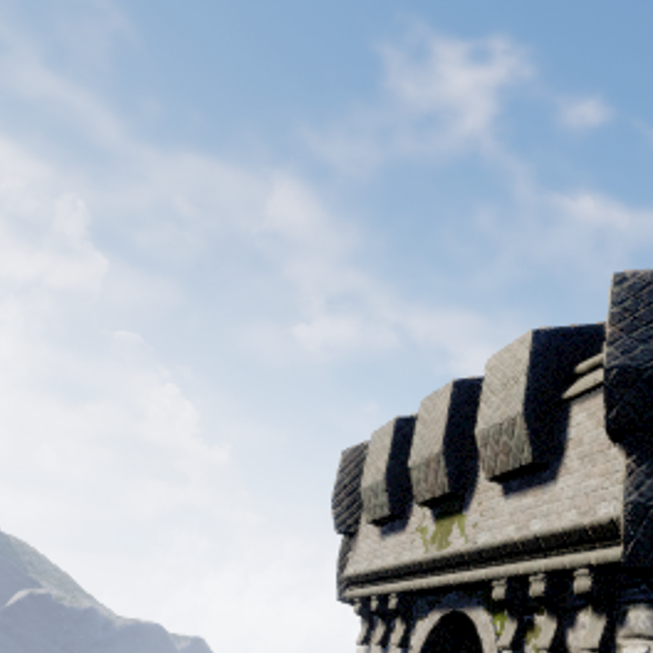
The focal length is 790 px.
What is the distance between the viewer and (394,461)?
14.4 metres

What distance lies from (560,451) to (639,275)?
2488 mm

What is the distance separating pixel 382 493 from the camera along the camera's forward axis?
47.3 ft

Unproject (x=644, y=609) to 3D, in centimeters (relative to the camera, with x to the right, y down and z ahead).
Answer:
(333, 301, 767)

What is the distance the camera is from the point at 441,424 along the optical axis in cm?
1228

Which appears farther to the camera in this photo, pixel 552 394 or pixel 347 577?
pixel 347 577

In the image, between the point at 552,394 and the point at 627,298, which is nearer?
the point at 627,298

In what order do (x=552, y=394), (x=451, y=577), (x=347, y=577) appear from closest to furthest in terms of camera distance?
(x=552, y=394) < (x=451, y=577) < (x=347, y=577)

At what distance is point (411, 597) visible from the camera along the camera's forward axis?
13702 mm

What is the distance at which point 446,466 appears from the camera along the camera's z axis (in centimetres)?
1191

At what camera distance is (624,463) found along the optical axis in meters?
7.78

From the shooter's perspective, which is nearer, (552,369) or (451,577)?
(552,369)

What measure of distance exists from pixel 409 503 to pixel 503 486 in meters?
3.69

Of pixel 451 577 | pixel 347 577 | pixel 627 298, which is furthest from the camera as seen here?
pixel 347 577

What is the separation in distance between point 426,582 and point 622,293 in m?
6.30

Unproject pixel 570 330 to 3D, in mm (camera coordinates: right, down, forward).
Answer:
(3367, 107, 10344)

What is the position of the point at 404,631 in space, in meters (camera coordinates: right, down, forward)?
(1.43, 5.34, 13.46)

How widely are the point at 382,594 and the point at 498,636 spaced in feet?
13.6

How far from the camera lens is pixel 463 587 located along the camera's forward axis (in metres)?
11.5

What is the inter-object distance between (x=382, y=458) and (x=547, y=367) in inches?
212

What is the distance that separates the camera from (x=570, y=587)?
9.13 meters

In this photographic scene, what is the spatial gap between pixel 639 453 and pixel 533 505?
2271mm

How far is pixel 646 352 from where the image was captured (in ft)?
25.7
